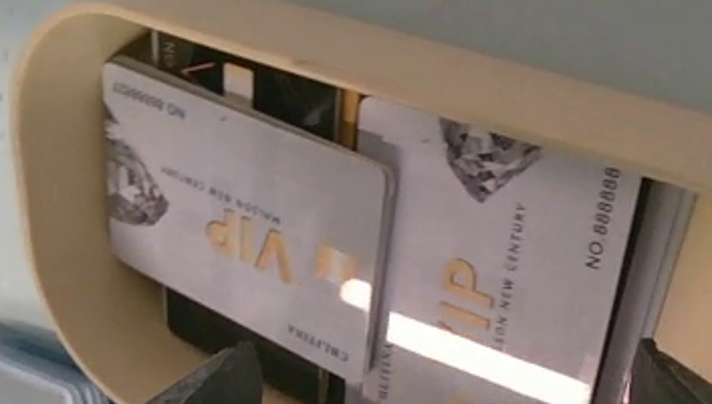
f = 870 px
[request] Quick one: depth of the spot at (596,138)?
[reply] 13.5cm
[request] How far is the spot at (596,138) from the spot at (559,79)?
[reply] 3.9cm
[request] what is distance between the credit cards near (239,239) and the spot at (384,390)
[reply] 4.9cm
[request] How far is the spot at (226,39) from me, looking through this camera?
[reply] 16.7cm
